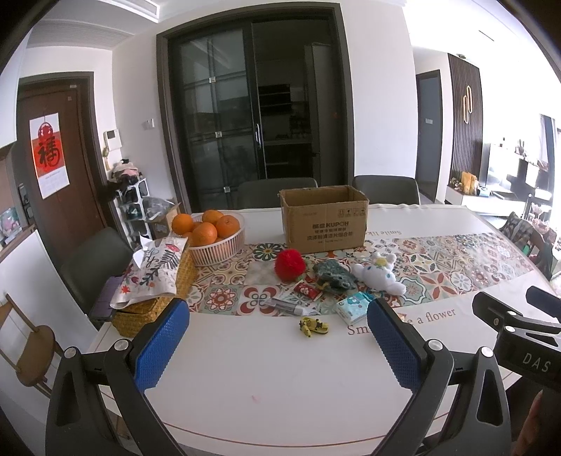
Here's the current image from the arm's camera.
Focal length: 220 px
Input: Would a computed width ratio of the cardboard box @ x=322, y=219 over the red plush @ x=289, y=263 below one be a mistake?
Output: yes
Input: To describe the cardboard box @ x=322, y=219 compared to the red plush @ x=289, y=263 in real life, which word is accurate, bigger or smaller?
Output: bigger
